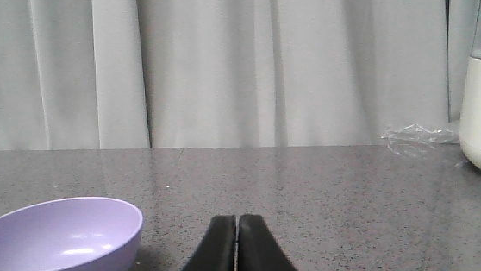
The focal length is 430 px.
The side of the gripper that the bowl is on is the left.
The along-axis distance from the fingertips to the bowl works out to 221 millimeters.
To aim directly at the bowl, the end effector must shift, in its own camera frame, down.
